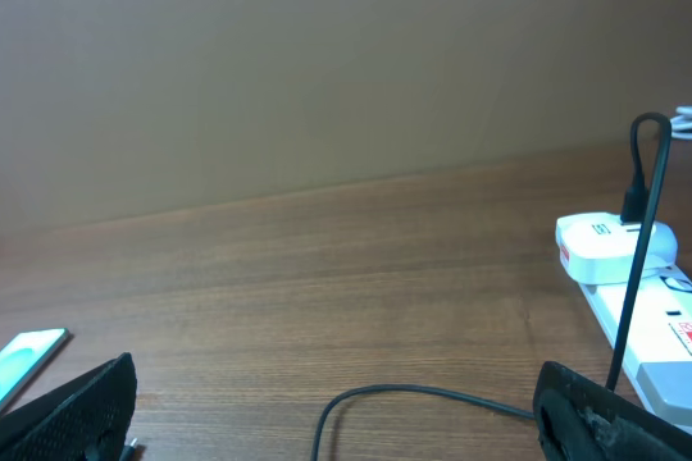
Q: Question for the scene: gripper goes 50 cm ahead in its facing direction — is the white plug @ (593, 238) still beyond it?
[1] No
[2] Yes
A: [1] No
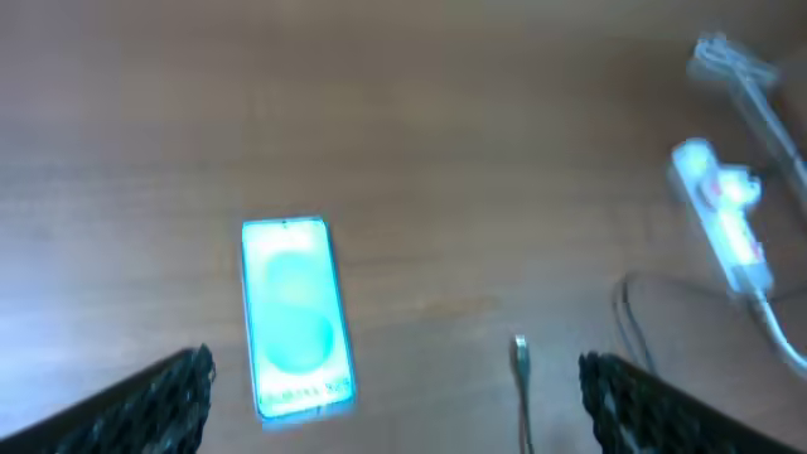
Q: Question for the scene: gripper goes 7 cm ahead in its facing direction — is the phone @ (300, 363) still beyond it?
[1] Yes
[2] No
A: [1] Yes
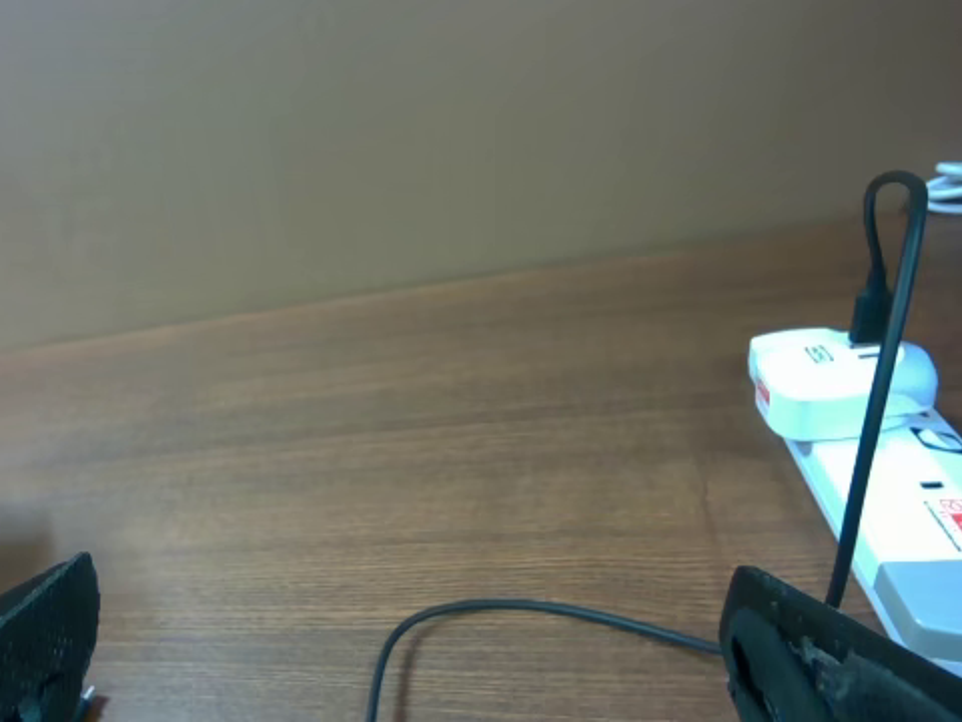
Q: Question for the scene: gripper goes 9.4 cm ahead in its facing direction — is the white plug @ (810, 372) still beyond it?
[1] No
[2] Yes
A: [2] Yes
